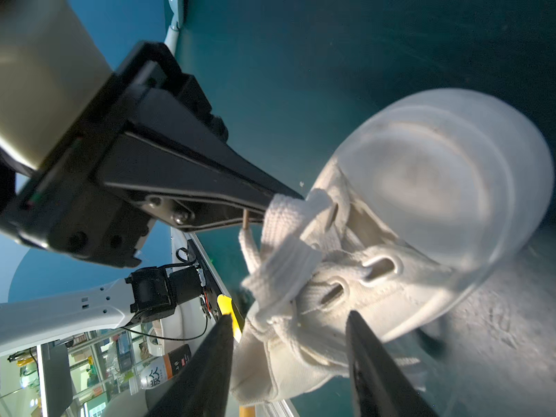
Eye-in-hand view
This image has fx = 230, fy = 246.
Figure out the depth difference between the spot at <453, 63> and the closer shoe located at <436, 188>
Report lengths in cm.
2.6
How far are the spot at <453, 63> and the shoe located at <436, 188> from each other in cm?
7.3
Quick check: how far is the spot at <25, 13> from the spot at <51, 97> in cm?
2.4
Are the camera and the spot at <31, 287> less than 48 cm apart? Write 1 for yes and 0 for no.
0
